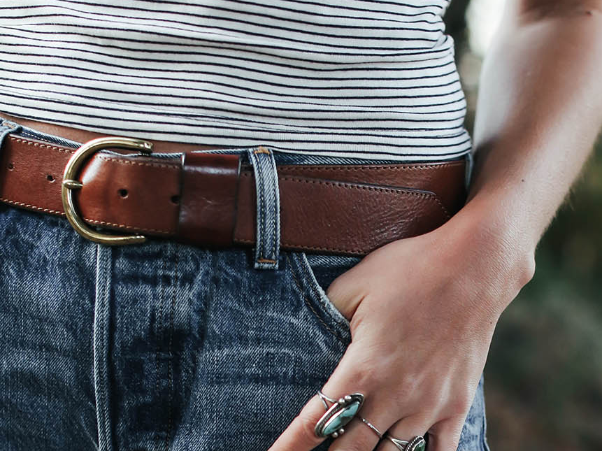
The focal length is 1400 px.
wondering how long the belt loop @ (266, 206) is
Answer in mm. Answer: 56
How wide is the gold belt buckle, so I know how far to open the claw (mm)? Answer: 42
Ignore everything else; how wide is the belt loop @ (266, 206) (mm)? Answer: 11
